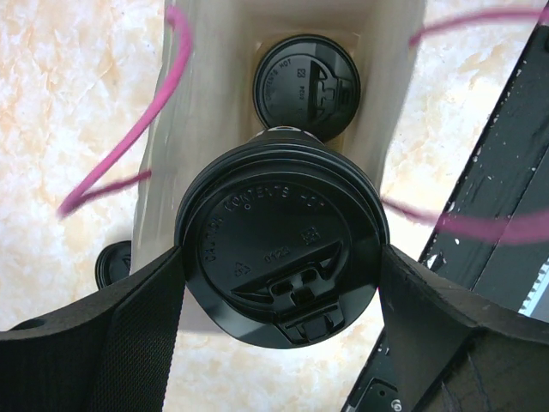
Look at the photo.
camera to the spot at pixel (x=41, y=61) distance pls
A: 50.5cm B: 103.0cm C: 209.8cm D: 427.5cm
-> A
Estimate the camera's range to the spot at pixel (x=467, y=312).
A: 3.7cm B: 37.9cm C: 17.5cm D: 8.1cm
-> D
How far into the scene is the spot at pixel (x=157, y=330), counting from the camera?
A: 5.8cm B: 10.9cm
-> B
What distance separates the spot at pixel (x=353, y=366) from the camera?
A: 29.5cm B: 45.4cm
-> B
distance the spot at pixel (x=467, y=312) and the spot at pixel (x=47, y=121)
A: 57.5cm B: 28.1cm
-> A
